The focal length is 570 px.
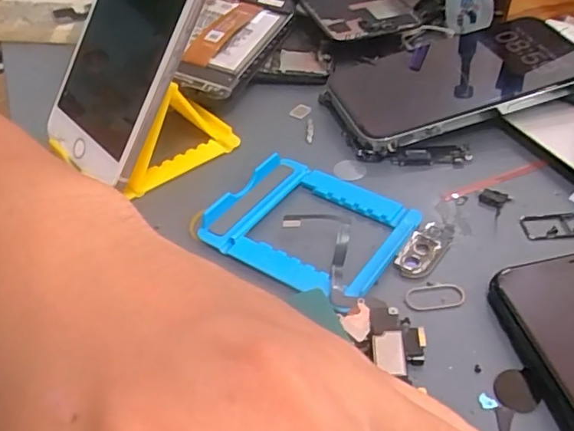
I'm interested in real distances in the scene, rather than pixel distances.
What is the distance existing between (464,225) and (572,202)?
0.185 ft

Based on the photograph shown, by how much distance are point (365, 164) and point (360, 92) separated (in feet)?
1.000

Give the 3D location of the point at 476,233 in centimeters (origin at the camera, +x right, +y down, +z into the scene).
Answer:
(8.8, 0.8, 26.0)

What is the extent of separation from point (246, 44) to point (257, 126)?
65mm

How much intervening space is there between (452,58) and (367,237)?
0.342 metres

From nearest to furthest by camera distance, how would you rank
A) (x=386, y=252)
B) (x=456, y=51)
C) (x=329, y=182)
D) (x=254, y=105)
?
(x=386, y=252) → (x=329, y=182) → (x=254, y=105) → (x=456, y=51)

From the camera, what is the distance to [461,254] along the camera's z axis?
0.248 m

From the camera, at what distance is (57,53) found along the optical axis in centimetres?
41.1

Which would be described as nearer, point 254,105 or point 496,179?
point 496,179

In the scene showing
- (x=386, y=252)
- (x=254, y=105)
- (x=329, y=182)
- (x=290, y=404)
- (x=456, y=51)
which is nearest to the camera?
(x=290, y=404)

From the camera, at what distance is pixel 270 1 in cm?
39.9

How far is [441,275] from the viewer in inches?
9.40

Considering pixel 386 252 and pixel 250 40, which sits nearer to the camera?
pixel 386 252

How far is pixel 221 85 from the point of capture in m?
0.328

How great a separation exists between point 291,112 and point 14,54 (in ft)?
0.717

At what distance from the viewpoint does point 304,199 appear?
280mm

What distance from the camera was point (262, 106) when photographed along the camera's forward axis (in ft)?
1.139

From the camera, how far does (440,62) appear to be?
1.777 ft

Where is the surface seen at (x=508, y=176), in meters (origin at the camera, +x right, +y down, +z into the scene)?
(0.113, -0.020, 0.285)

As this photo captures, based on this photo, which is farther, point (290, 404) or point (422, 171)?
point (422, 171)

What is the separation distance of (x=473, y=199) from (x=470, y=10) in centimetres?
17.6

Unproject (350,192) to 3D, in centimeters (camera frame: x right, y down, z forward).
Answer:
(3.1, -1.1, 27.7)

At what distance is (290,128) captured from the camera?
0.325m
